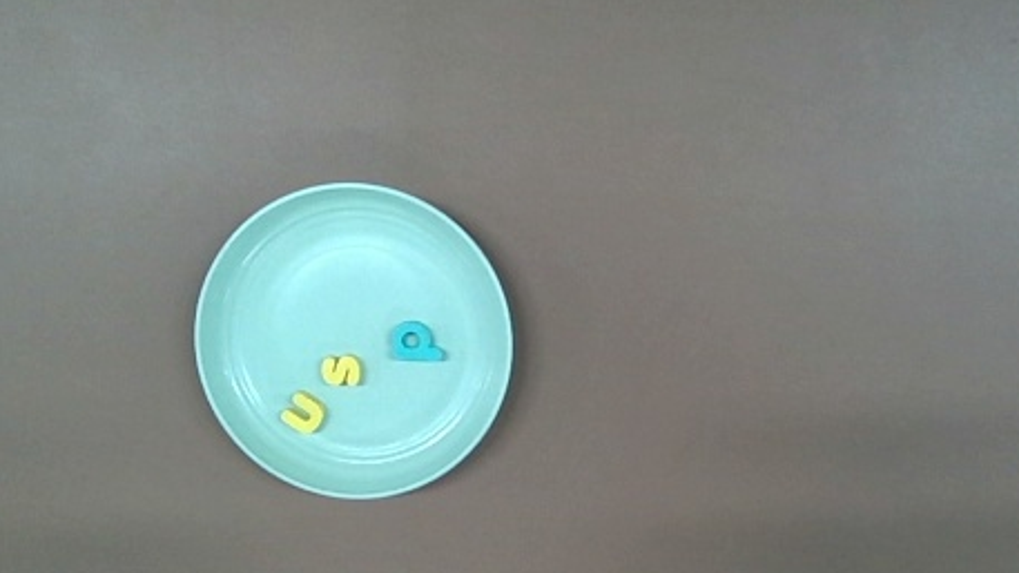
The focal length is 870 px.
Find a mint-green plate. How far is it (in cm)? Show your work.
Position in the image: (335, 264)
Opposite edges: (195, 341), (511, 341)
Apparent span = 511 - 195 = 316 px
Real span: about 19.9 cm
Distance = focal length * real span / apparent span = 870 * 19.9 / 316 = 54.8 cm
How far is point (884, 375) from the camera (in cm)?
56.5
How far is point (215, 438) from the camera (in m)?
0.58
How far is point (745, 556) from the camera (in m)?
0.59
